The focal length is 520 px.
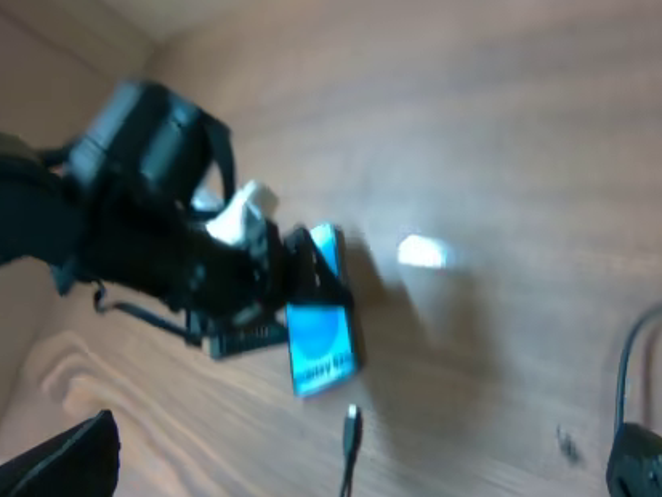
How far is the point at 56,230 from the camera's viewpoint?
0.277 m

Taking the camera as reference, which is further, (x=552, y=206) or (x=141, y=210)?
(x=552, y=206)

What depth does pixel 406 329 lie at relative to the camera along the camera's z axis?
15.50 inches

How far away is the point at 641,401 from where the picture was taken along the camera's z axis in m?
0.270

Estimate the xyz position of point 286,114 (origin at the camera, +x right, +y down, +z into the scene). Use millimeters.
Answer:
(-51, -157, 617)

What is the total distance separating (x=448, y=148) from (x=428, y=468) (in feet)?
0.818

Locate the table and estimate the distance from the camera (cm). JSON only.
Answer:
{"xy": [367, 465], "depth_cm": 37.4}

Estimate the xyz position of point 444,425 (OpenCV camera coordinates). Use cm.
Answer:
(7.7, 11.9, 34.4)

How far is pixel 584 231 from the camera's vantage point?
12.82 inches

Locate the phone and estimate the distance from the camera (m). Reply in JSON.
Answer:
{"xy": [319, 348], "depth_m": 0.428}

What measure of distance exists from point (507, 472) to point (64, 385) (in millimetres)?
663

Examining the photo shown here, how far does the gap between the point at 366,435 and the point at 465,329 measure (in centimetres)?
11.0

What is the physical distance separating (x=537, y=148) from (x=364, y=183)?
165mm

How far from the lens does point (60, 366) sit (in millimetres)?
791

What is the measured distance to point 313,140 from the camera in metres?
0.561

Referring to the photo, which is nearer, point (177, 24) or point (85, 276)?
point (85, 276)

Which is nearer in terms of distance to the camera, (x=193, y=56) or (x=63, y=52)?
(x=193, y=56)

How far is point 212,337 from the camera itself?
388 millimetres

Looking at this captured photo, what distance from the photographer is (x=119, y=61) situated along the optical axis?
1.016 meters
